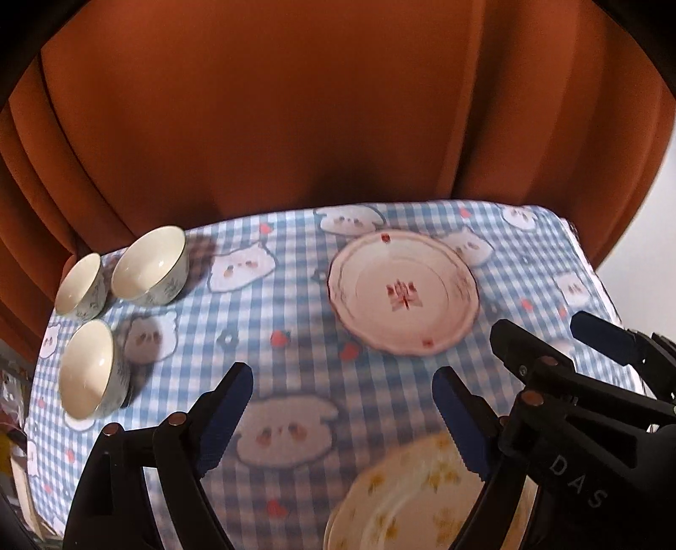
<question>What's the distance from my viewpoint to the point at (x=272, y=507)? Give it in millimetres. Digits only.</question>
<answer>178</answer>
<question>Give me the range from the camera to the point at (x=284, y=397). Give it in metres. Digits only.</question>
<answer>0.245</answer>
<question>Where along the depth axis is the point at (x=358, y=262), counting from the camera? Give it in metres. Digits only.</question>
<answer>0.321</answer>
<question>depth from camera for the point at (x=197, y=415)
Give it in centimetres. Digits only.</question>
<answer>7.2</answer>
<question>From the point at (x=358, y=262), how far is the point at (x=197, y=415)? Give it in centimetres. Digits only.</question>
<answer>27.1</answer>
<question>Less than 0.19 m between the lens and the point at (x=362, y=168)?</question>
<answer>no</answer>
